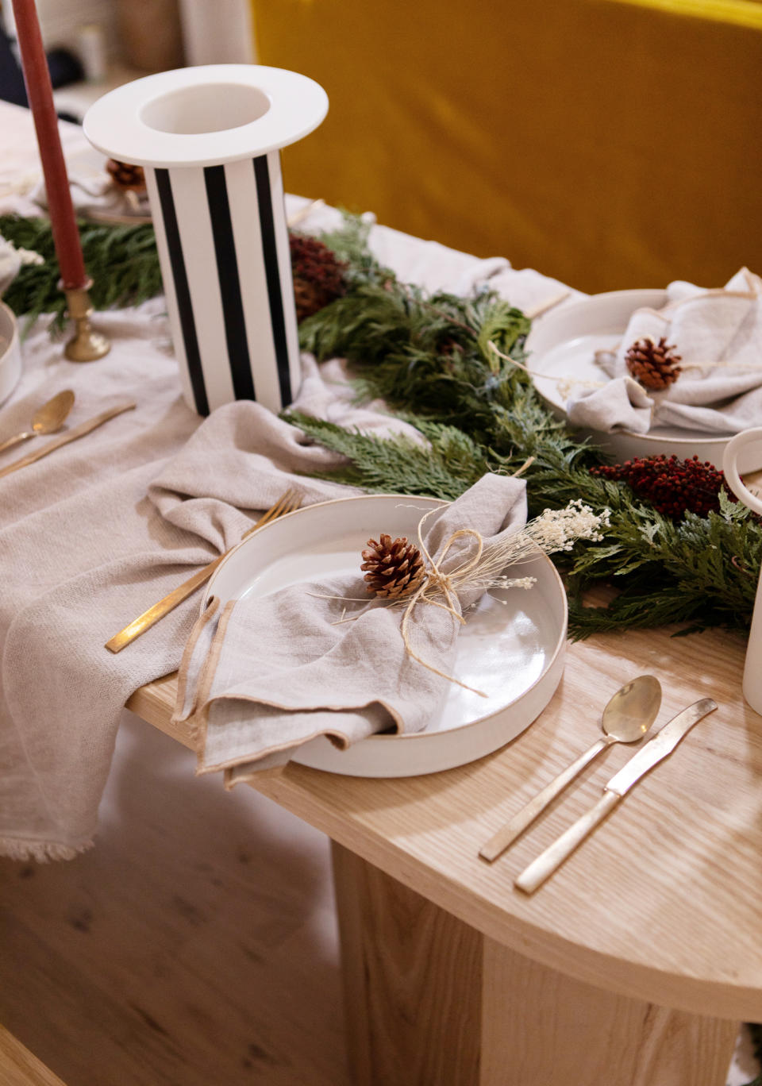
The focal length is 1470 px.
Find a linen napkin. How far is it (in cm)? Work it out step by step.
Location: (328, 660)
Opposite edges: (198, 735), (523, 524)
Apparent span = sqrt((523 - 198)^2 + (735 - 524)^2) = 387 px
True span: about 26.7 cm
Depth = focal length * true span / apparent span = 1470 * 26.7 / 387 = 101.4 cm
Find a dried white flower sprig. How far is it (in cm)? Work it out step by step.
Location: (495, 564)
Opposite edges: (399, 627), (608, 510)
Apparent span = sqrt((608 - 399)^2 + (627 - 510)^2) = 240 px
True span: about 17.6 cm
Depth = focal length * true span / apparent span = 1470 * 17.6 / 240 = 107.8 cm
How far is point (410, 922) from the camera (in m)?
1.240
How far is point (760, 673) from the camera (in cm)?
102.2
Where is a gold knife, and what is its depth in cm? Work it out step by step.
Location: (613, 793)
Opposite edges: (520, 888), (709, 697)
Apparent span = sqrt((709 - 520)^2 + (888 - 697)^2) = 269 px
True span: about 17.9 cm
Depth = focal length * true span / apparent span = 1470 * 17.9 / 269 = 97.8 cm
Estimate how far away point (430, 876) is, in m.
0.946
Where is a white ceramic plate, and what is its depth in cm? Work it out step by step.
Location: (482, 654)
Opposite edges: (260, 530), (537, 716)
Apparent span = sqrt((537 - 260)^2 + (716 - 530)^2) = 334 px
True span: about 24.4 cm
Depth = focal length * true span / apparent span = 1470 * 24.4 / 334 = 107.4 cm
